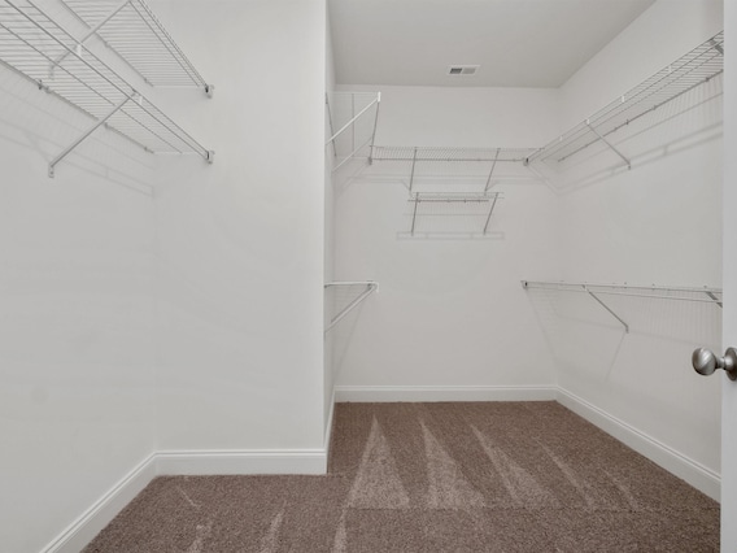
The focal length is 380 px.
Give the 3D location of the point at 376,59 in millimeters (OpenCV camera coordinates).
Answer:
(53, -1438, 2544)

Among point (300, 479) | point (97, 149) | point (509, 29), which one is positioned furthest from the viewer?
point (509, 29)

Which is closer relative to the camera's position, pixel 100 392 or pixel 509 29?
pixel 100 392

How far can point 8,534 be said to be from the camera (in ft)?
3.48

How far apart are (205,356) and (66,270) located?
0.72 meters

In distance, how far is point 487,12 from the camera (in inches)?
84.1

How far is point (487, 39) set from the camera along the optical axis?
2.36m

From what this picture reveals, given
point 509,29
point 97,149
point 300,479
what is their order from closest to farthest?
point 97,149, point 300,479, point 509,29

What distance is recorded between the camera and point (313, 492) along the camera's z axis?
1694mm

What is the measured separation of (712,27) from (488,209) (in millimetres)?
1469

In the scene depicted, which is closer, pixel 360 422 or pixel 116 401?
pixel 116 401

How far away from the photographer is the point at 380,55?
98.5 inches

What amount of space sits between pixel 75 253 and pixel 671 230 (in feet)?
8.54

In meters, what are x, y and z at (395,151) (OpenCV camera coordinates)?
(0.19, -0.92, 2.82)

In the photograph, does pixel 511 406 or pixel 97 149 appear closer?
pixel 97 149

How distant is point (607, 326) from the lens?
240 centimetres

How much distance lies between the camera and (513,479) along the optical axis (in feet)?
5.96

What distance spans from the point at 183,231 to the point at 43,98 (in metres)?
0.73

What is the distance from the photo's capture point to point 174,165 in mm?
1803

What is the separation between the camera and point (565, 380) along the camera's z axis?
9.39 feet

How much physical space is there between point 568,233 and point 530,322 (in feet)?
2.35

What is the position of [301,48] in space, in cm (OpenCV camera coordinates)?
(-32, -108, 182)

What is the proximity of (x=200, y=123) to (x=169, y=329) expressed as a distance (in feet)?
3.24
